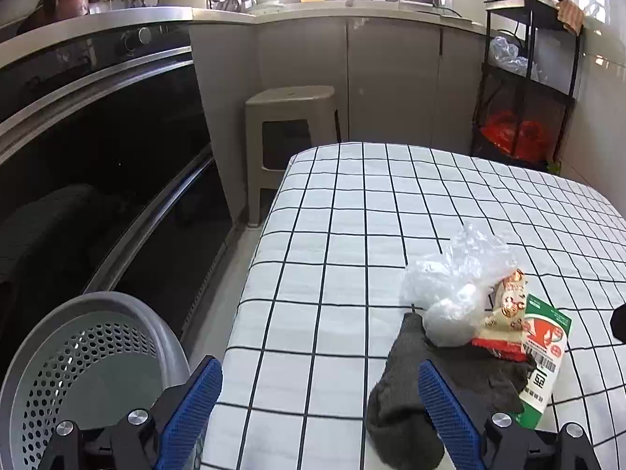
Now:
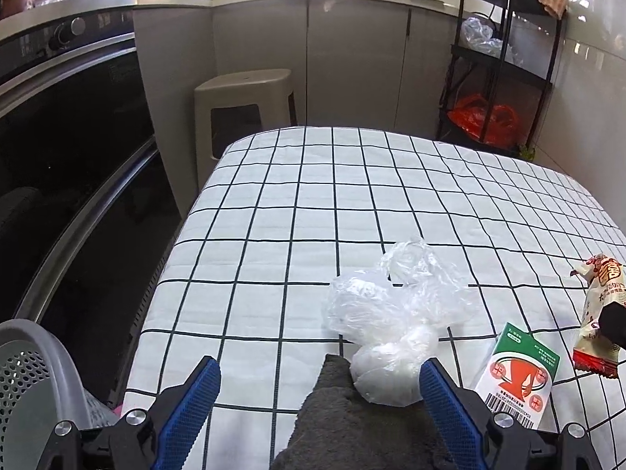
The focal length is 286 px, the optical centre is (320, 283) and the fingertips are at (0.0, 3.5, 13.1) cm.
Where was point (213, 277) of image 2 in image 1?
[304, 259]
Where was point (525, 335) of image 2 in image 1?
[544, 304]
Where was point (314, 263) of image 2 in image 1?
[386, 252]
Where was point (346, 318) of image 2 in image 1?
[416, 289]
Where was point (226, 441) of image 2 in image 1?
[327, 382]
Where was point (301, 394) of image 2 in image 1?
[385, 344]
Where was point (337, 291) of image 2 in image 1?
[408, 271]
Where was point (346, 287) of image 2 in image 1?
[414, 268]
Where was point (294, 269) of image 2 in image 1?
[371, 256]
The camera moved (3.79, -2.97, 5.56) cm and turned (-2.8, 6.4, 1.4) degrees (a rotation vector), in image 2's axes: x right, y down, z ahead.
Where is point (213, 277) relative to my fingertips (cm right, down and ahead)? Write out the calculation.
Same point in image 1: (304, 259)
Lens distortion: too large to triangulate
Estimated depth ≈ 21.2 cm
Right of the camera ≈ -8.4 cm
Down from the camera ≈ -0.5 cm
Offset = (right, down, depth) - fingertips = (-8.4, -0.5, 21.2) - (0.0, 3.5, 13.1) = (-8.4, -4.0, 8.1) cm
Would closing now pinch that exact spot? no
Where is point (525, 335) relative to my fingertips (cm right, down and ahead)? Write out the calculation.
Same point in image 1: (544, 304)
Lens distortion: too large to triangulate
Estimated depth ≈ 15.1 cm
Right of the camera ≈ 13.5 cm
Down from the camera ≈ 3.5 cm
Offset = (right, down, depth) - fingertips = (13.5, 3.5, 15.1) - (0.0, 3.5, 13.1) = (13.5, 0.0, 2.0) cm
Would closing now pinch that exact spot? no
